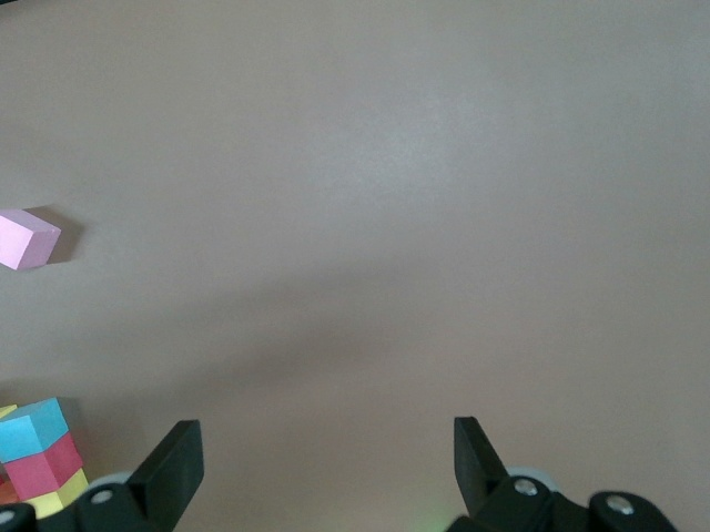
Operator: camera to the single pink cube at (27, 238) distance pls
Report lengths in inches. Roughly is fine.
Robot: The depth is 22 in.
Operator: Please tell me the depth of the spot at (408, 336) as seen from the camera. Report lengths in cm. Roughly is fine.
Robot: Roughly 66 cm from the viewpoint.
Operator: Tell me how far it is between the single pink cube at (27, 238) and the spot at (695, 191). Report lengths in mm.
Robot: About 947 mm.
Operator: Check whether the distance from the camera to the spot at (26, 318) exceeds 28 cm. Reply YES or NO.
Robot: YES
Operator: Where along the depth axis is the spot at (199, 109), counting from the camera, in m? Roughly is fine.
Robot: Roughly 0.61 m from the viewpoint.
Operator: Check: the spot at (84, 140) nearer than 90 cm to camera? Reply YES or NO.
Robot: YES
